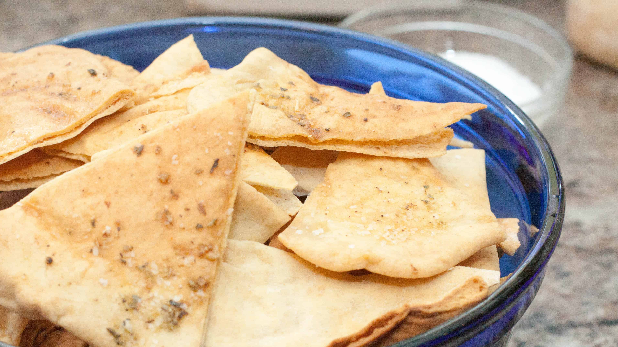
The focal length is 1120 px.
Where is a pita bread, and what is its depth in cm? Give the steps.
Location: (121, 241)
Opposite edges: (10, 308), (237, 172)
Apparent size = √((237 - 10)² + (308 - 172)²) = 265 px
True size ≈ 7.8 cm
Distance from the camera = focal length × true size / apparent size = 1120 × 7.8 / 265 = 33.0 cm
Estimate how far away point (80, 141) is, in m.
0.38
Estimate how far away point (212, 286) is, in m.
0.33
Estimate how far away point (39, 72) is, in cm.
42.1
